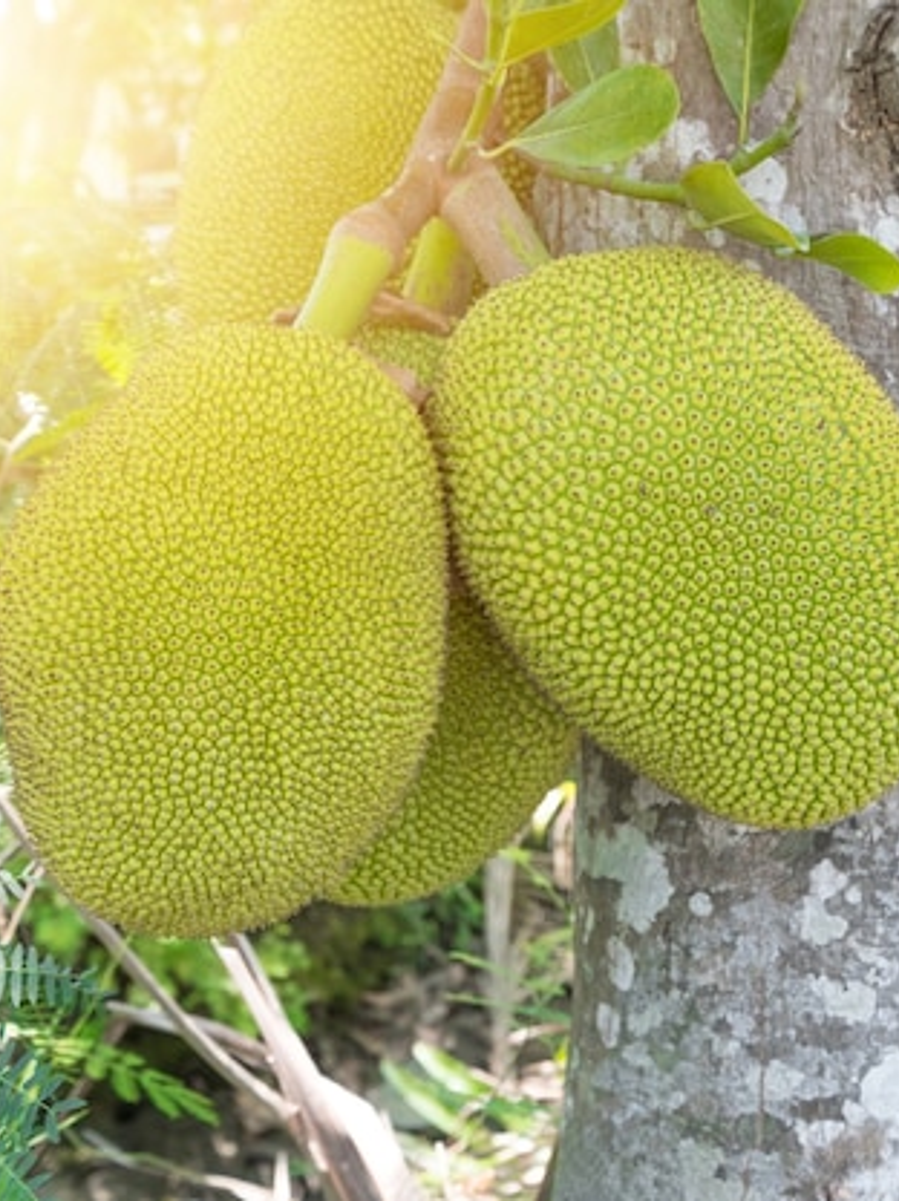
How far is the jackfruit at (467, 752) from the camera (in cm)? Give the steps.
Edge pixels: (462, 585), (332, 903)
Actual size ≈ 22.0 cm
Size in pixels = √((462 - 332)² + (903 - 585)²) = 344 px
Focal length ≈ 1510 px
Depth = focal length · actual size / size in pixels = 1510 · 22.0 / 344 = 96.6 cm
